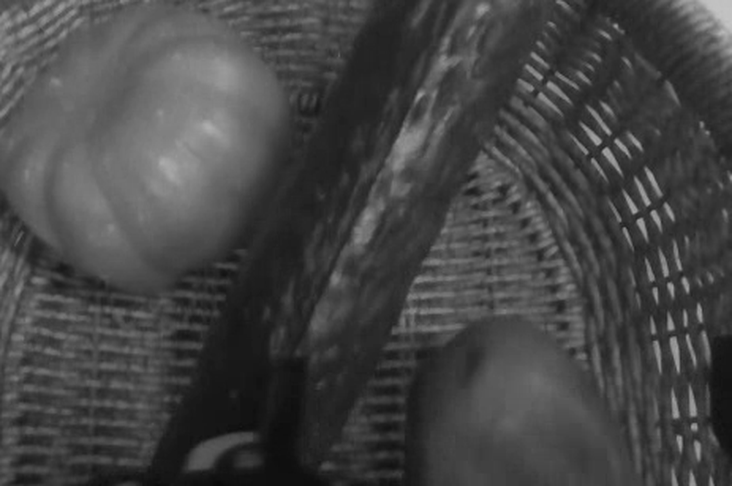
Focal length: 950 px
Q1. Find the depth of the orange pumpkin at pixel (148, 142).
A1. About 23.6 centimetres

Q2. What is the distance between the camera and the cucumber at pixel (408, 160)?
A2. About 21.0 centimetres

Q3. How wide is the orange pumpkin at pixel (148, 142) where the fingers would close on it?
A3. About 7.6 centimetres

